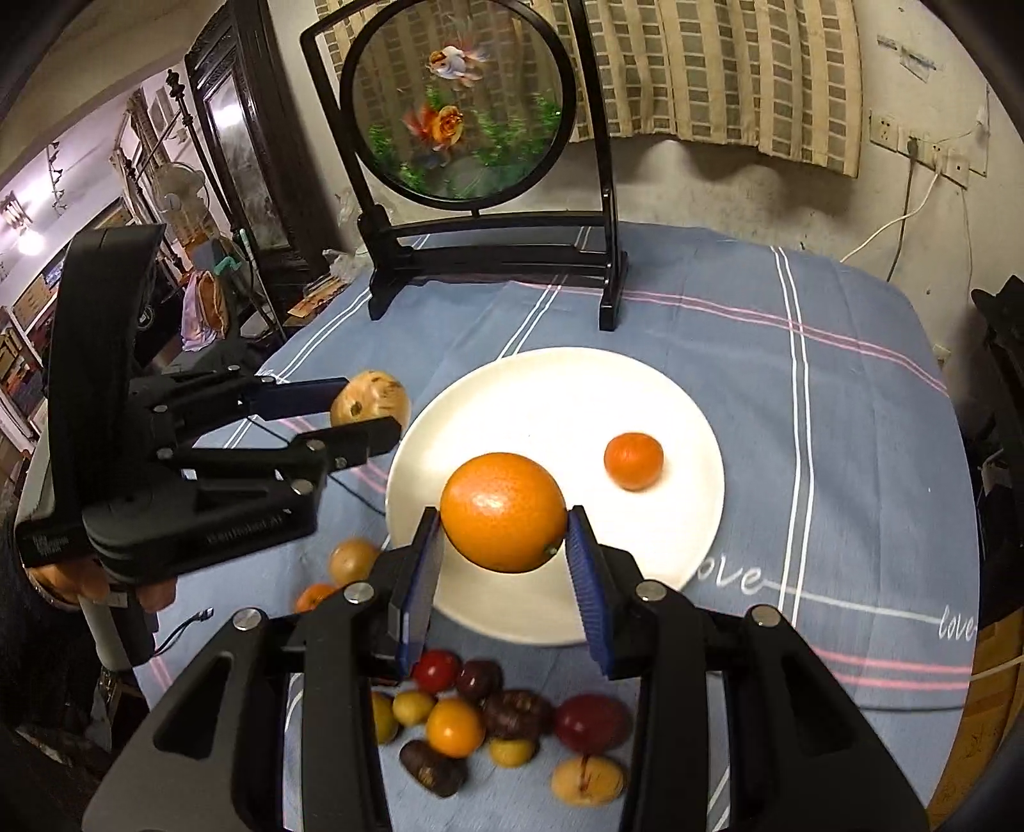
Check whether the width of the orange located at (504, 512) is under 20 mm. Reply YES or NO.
NO
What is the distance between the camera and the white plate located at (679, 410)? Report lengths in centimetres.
29.5 cm
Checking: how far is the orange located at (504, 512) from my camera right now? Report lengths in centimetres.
10.6 cm
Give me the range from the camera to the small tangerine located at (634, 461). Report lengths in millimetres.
264 mm
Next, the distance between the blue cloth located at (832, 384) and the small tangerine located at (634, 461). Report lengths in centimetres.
23.4 cm
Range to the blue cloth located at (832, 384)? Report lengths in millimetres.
282 mm
